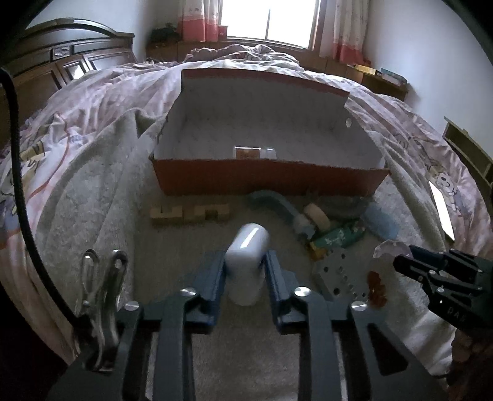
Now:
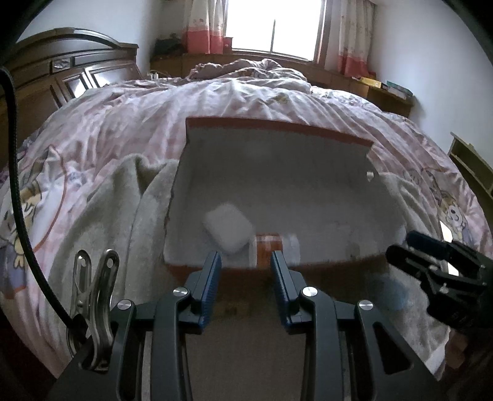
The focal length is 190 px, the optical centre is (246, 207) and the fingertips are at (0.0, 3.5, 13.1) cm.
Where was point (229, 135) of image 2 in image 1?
[217, 83]
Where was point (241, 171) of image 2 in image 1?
[229, 117]
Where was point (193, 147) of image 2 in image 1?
[186, 93]
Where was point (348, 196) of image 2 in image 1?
[329, 140]
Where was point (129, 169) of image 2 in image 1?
[129, 117]
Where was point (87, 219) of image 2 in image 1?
[87, 154]
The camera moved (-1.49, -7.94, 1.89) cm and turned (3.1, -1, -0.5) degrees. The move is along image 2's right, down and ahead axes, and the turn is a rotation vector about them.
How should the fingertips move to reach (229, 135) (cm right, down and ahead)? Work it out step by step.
Same point in image 1: (217, 83)
Lens distortion: too large to triangulate
Estimated depth ≈ 22.9 cm
Right of the camera ≈ -2.2 cm
Down from the camera ≈ -9.2 cm
From the fingertips = (right, down, depth) − fingertips = (-2.2, -9.2, 22.9) − (0.0, 3.5, 13.1) = (-2.2, -12.7, 9.8) cm
Between the fingers? no
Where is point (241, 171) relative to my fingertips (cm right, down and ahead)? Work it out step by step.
Same point in image 1: (229, 117)
Lens distortion: too large to triangulate
Estimated depth ≈ 27.7 cm
Right of the camera = (x − centre x) × depth ÷ focal length = (241 − 246) × 27.7 ÷ 190 = -0.7 cm
Down from the camera = (y − centre y) × depth ÷ focal length = (171 − 207) × 27.7 ÷ 190 = -5.2 cm
From the fingertips = (right, down, depth) − fingertips = (-0.7, -5.2, 27.7) − (0.0, 3.5, 13.1) = (-0.7, -8.7, 14.6) cm
Between the fingers? no
